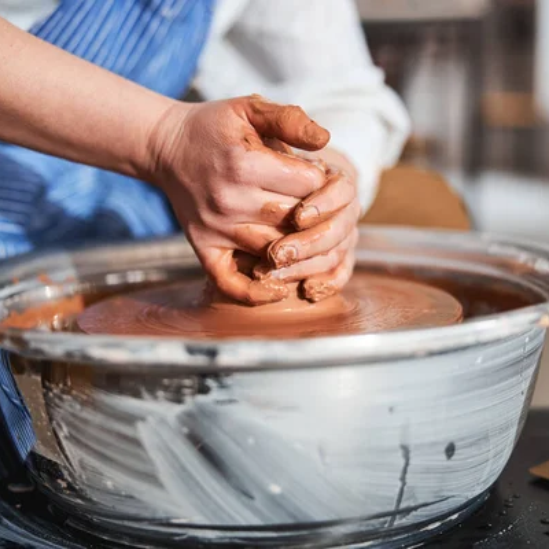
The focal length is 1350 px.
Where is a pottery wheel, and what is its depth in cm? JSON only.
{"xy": [275, 319], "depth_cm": 91.0}
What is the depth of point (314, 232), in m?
0.906
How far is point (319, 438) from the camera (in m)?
0.782
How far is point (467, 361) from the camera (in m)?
0.798
